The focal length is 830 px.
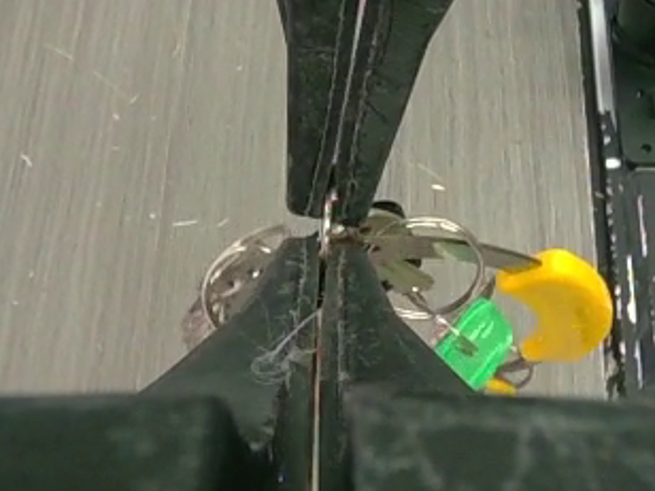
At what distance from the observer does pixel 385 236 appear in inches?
6.00

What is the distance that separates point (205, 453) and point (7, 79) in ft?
2.13

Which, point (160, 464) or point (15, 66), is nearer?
point (160, 464)

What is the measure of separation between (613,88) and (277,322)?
48.8 cm

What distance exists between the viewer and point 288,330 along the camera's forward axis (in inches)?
3.97

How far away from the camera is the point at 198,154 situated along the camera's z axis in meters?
0.58

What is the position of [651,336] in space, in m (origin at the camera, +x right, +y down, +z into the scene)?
(0.188, 0.052, 0.489)

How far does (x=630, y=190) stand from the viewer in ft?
1.70

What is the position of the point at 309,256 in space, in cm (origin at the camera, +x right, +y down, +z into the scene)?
(-0.3, 0.1, 13.4)

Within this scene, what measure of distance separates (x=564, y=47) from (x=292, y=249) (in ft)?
1.56

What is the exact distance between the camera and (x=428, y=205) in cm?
53.8

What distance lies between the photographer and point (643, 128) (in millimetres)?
525

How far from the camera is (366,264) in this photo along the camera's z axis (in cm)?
12.9

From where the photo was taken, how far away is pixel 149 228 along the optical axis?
565 mm

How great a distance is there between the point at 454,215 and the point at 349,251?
0.40m

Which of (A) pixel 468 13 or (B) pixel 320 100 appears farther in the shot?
(A) pixel 468 13

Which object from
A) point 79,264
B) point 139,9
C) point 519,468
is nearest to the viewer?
point 519,468

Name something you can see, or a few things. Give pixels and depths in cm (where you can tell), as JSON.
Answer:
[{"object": "green-headed key", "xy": [477, 334]}, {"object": "thin silvery keyring", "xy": [424, 262]}, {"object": "yellow-headed key", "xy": [562, 298], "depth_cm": 17.2}]
